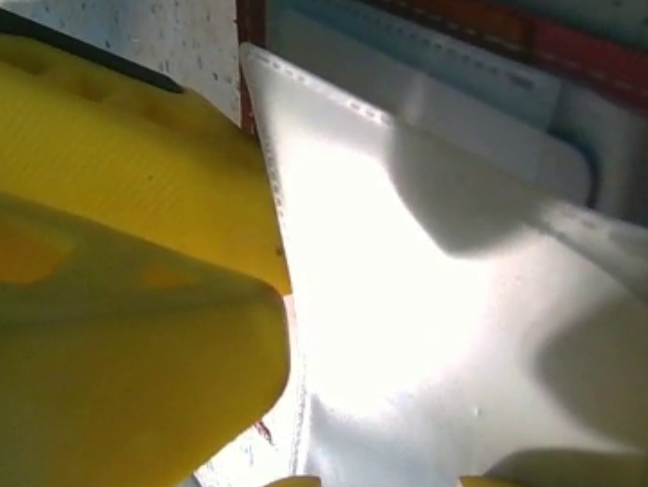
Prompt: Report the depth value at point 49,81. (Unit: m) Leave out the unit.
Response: 0.107

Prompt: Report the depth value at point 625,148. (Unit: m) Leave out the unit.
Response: 0.060

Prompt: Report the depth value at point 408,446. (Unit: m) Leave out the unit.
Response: 0.103

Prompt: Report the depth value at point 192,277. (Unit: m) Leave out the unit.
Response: 0.075

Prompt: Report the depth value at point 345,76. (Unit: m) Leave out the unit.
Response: 0.090

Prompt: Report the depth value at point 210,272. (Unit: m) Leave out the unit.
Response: 0.077

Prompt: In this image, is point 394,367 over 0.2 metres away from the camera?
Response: No.

